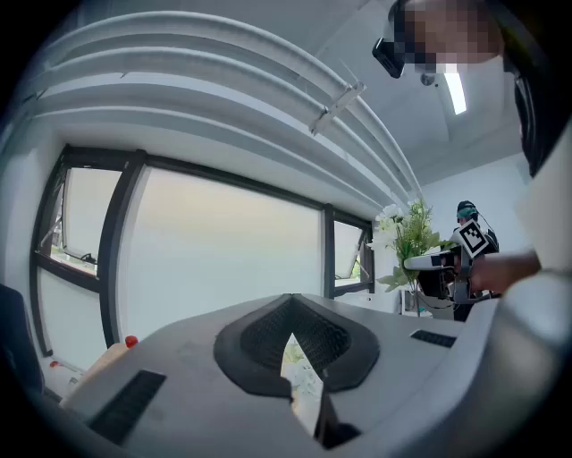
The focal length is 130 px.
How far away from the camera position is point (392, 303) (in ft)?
4.21

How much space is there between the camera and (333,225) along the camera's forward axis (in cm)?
130.0

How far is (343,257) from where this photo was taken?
1507 mm

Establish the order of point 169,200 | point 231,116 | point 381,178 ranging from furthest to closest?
point 381,178
point 169,200
point 231,116

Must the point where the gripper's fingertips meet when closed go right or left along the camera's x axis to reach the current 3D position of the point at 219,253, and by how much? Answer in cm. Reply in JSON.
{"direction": "left", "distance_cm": 45.2}

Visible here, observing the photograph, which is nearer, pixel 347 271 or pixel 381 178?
pixel 381 178

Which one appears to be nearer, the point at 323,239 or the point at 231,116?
the point at 231,116

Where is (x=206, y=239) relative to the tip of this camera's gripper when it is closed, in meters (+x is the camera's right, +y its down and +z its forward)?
(-0.527, 0.012, 0.691)

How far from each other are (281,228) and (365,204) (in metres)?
0.89

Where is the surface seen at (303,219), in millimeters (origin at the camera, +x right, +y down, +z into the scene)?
(152, -88, 1225)

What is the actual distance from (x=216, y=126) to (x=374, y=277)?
7.070 ft

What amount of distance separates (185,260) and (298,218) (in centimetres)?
92.0

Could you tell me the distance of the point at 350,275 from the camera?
1.59m

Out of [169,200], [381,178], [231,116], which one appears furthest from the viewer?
[381,178]

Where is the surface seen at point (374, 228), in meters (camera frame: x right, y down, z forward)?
(1.174, -0.009, 1.637)

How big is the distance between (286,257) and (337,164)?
87.1 cm

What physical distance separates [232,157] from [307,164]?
1.641 ft

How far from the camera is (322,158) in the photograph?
954 mm

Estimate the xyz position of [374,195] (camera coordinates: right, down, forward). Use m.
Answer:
(1.002, -0.385, 1.356)

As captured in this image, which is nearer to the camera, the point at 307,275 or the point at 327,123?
the point at 327,123

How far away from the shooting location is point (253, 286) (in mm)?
903

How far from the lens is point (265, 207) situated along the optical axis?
3.454 ft

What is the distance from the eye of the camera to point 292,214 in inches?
46.22

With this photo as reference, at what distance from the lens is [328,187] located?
1.01 meters

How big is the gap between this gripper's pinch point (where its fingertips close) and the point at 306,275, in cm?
110.0

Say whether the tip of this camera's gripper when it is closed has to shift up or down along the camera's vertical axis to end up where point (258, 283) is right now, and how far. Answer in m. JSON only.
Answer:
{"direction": "down", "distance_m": 0.337}

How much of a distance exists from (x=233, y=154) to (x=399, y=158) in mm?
1219
